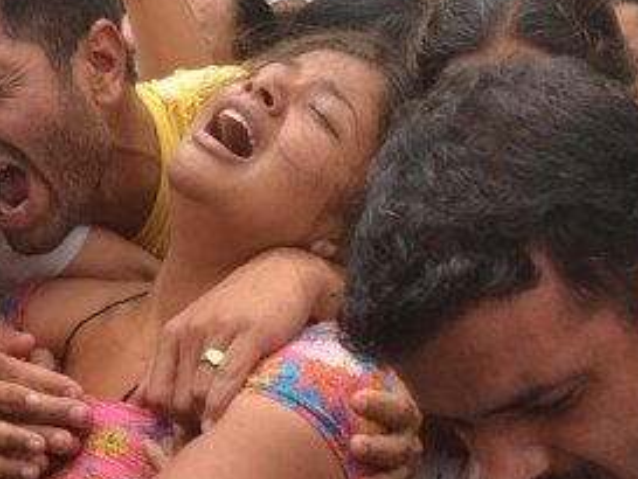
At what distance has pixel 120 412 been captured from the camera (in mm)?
2876

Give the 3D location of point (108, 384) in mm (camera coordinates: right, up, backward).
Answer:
(-310, -214, -2989)

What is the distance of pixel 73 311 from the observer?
315 centimetres

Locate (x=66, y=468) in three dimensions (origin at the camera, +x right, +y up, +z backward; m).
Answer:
(-0.36, -0.32, -2.85)

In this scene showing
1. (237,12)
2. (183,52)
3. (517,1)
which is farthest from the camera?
(237,12)

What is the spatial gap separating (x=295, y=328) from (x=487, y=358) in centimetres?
60

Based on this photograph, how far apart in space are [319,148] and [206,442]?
1.80 ft

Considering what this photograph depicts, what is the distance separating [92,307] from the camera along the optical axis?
3.16 meters

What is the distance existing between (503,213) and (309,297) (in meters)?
0.68

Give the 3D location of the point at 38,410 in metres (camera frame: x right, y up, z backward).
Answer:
(-0.39, -0.24, -2.81)

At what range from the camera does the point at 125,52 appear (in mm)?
3487

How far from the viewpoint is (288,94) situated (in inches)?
118

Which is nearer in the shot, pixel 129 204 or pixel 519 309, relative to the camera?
pixel 519 309

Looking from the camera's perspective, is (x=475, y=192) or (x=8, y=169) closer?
(x=475, y=192)

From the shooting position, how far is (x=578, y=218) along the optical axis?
2174 millimetres

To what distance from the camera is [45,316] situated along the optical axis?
10.4 ft

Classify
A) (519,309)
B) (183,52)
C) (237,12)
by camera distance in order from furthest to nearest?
1. (237,12)
2. (183,52)
3. (519,309)

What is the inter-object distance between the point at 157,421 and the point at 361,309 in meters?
0.69

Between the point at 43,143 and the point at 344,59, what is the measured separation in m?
0.53

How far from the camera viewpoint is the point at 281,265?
2.87 meters

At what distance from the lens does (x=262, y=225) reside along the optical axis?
2.93 metres

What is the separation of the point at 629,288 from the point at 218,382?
691 mm

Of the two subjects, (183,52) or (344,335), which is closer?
(344,335)
